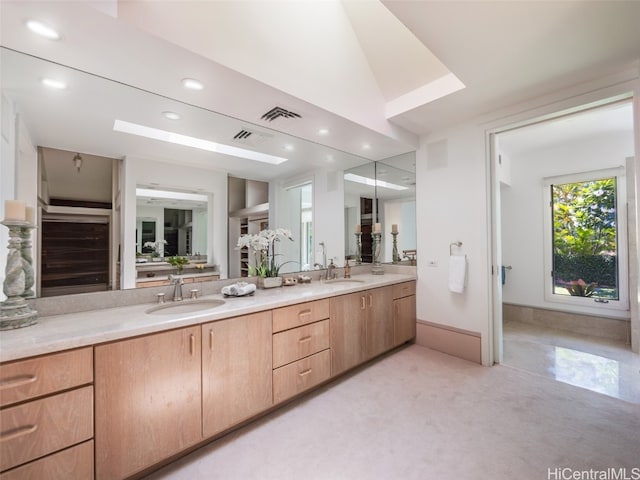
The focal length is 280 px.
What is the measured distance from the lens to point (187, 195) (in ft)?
7.47

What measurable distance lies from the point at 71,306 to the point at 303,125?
2.12m

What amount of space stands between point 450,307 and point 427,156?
172 cm

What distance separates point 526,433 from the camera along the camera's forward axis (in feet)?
5.82

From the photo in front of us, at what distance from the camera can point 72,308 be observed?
1662mm

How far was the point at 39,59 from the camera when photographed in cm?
149

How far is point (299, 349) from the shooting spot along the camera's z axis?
2.09 metres

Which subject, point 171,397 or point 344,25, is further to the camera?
point 344,25

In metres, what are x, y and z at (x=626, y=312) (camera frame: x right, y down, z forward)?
(3.77, 0.89, 3.40)

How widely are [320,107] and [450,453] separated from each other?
2478 millimetres

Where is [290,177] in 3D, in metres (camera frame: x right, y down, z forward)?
(-0.30, -0.65, 2.85)

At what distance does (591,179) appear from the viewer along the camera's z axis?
3695 millimetres

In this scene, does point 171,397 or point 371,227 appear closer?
point 171,397

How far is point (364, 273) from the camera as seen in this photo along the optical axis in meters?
3.64

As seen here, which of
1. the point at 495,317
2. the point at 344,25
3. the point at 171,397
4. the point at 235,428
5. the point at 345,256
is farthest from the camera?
the point at 345,256

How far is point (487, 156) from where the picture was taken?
2.75m

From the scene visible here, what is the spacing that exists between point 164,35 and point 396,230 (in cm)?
300

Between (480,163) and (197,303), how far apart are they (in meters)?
2.88

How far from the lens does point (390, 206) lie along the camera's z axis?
365 centimetres

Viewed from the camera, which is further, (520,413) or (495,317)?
(495,317)

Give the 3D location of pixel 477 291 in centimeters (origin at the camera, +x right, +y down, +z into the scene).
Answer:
(160, 52, 281)

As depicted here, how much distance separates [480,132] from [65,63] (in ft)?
10.7

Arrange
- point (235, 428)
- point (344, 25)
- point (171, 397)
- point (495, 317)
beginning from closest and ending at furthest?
1. point (171, 397)
2. point (235, 428)
3. point (344, 25)
4. point (495, 317)
